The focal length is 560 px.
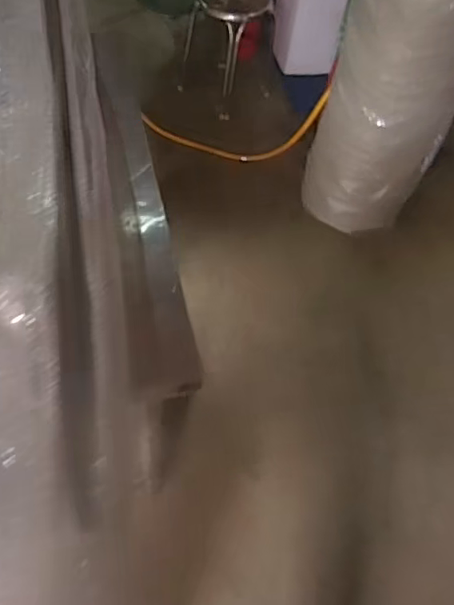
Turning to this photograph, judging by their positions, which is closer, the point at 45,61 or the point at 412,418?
the point at 45,61

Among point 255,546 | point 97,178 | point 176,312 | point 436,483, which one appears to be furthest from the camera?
point 436,483

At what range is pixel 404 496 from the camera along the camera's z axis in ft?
5.21

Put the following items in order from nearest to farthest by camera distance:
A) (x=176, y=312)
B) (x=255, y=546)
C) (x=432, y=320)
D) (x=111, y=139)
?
(x=176, y=312)
(x=111, y=139)
(x=255, y=546)
(x=432, y=320)

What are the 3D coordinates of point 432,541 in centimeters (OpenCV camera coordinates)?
(51.4, 59.2, 154.7)

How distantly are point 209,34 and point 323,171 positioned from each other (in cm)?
96.4

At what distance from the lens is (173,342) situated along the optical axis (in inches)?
35.77

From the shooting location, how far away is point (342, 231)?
2125 millimetres

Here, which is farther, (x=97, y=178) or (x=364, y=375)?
(x=364, y=375)

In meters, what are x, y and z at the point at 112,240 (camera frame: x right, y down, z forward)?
(-0.149, -0.082, 0.711)

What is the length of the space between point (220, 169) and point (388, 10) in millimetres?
1064

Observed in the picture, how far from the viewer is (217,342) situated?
1843 mm

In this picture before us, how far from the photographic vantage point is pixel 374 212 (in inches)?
80.80

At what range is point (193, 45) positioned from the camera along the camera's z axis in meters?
2.48

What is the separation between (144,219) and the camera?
1051 mm

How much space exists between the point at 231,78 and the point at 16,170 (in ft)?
6.64

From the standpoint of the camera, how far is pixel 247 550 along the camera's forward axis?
1.43 m

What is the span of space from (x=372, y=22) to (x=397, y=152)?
1.474ft

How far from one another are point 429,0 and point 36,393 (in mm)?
1432

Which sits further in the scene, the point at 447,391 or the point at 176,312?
the point at 447,391

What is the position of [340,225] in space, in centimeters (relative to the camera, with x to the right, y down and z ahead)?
(42.1, -29.7, 210.9)

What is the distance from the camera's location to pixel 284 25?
2.58m

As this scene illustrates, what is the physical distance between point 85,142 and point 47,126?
5.4 centimetres
